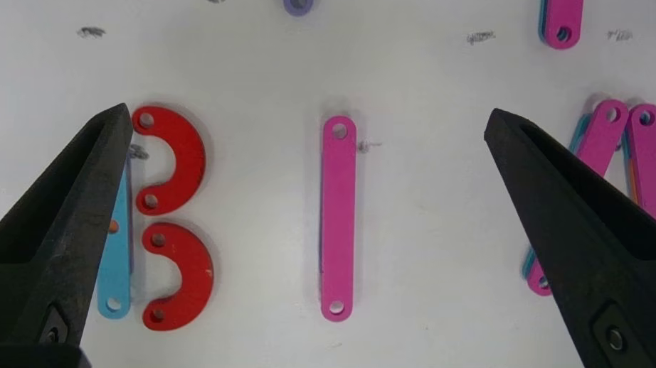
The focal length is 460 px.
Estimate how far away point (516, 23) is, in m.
0.29
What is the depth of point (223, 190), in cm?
29.3
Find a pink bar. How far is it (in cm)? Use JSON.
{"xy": [337, 216], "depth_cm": 28.4}
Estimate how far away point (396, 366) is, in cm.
30.8
